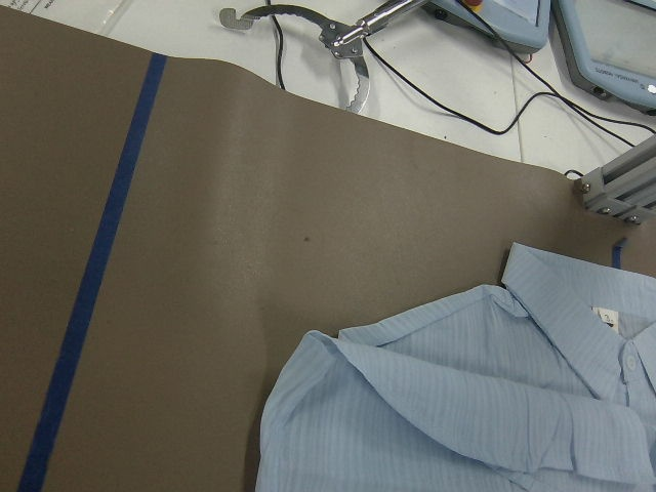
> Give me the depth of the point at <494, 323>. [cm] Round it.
35
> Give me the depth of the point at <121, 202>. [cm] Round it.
29
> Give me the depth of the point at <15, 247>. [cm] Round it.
26
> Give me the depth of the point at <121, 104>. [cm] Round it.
31
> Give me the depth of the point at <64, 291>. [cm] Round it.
26
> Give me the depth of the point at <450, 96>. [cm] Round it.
58
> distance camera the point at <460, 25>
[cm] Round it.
63
